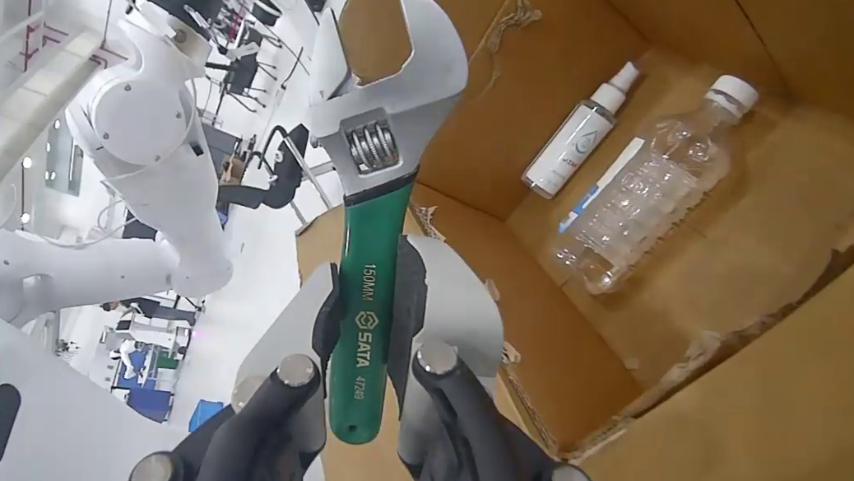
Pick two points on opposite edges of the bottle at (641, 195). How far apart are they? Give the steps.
Physical span ~ 17.9 cm
Endpoints: (569, 268), (751, 86)
Span in the image = sqrt((751 - 569)**2 + (268 - 86)**2) = 257 px
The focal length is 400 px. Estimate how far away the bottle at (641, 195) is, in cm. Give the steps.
Depth = focal length * physical span / span in the image = 400 * 17.9 / 257 = 27.9 cm
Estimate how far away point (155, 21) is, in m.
0.326
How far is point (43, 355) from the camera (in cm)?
36.4
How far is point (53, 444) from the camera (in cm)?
32.2
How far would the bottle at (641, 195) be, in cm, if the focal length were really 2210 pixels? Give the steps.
Depth = focal length * physical span / span in the image = 2210 * 17.9 / 257 = 153.9 cm
